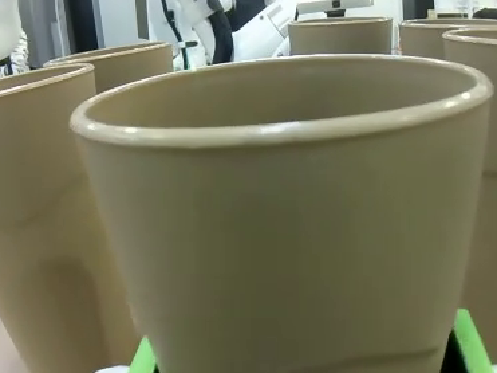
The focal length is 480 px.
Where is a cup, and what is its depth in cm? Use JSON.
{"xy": [287, 200], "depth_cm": 6.2}
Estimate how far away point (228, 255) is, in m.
0.067
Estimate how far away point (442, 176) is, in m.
0.067
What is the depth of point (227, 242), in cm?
6.5
